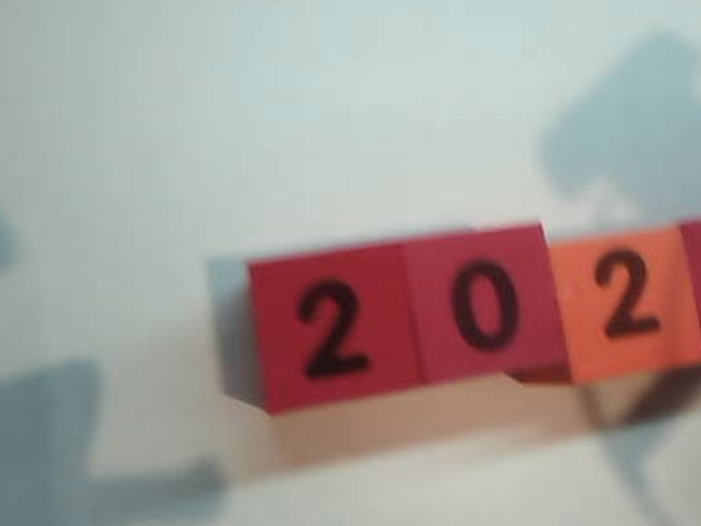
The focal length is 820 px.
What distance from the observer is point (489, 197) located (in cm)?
33.1

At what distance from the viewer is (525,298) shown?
0.274 meters

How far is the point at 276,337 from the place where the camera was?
262 mm

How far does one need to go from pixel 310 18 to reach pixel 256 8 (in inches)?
0.86

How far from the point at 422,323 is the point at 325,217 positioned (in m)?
0.074

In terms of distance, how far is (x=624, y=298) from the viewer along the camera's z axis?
0.278 m

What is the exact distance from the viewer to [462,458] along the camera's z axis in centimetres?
31.3

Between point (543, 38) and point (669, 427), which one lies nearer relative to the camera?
point (669, 427)

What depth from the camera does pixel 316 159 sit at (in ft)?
1.068

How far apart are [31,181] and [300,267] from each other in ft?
0.374

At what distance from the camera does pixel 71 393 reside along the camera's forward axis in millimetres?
300

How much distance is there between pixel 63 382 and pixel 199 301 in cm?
5.3

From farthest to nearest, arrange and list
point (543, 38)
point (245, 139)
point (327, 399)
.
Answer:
point (543, 38) > point (245, 139) > point (327, 399)

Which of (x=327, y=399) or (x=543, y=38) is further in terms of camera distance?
(x=543, y=38)

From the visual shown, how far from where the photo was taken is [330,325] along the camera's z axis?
0.868 ft

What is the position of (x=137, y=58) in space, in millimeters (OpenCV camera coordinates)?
(-82, -79, 324)

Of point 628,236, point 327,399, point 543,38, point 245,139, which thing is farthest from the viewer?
point 543,38

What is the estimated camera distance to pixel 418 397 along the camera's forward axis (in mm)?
314

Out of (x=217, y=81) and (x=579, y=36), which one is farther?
(x=579, y=36)

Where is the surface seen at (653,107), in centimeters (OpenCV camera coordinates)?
(13.2, -6.8, 34.7)

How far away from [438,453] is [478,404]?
24 mm

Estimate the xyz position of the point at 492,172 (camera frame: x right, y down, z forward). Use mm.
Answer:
(59, -38, 333)

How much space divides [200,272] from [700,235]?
18.4 cm
